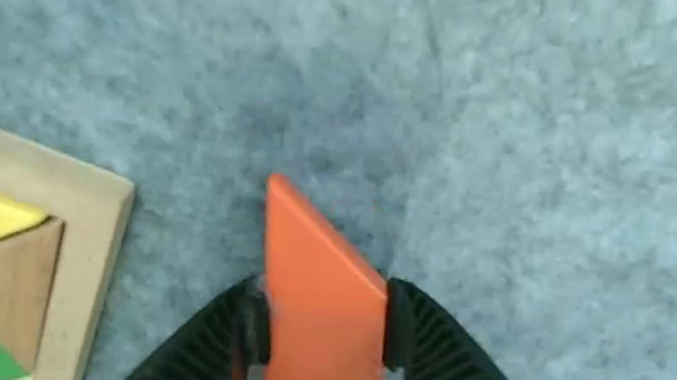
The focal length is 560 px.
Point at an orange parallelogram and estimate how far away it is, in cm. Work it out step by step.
Position in the image: (324, 374)
Edge pixels: (272, 327), (385, 328)
Apparent size = sqrt((385 - 272)**2 + (328 - 327)**2) = 113 px
True size ~ 2.5 cm
Distance from the camera = focal length * true size / apparent size = 560 * 2.5 / 113 = 12.4 cm
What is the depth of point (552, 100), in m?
0.103
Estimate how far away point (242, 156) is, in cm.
11.3
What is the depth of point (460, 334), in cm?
10.1
